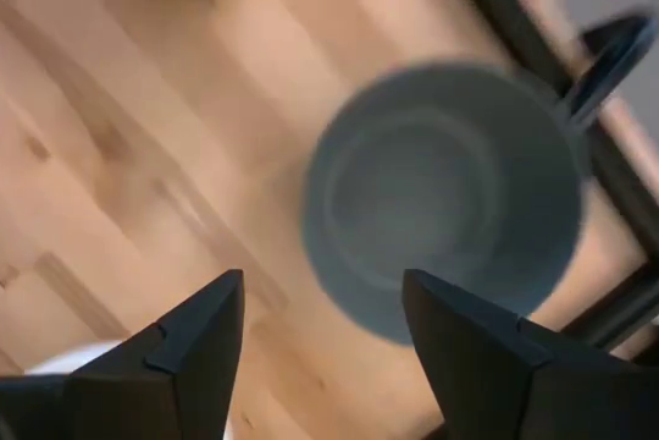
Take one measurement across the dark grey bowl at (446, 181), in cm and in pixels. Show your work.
True size ≈ 16.9 cm
Edge pixels: (305, 203), (581, 203)
Size in the image = 581 − 305 = 276 px
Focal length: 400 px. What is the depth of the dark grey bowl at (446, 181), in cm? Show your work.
Distance from the camera = focal length × true size ÷ size in the image = 400 × 16.9 ÷ 276 = 24.5 cm
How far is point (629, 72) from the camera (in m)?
0.23
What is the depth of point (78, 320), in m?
0.27
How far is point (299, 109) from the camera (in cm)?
25.8
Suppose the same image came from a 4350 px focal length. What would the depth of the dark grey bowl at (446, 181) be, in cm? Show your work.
Distance from the camera = focal length × true size ÷ size in the image = 4350 × 16.9 ÷ 276 = 266.4 cm
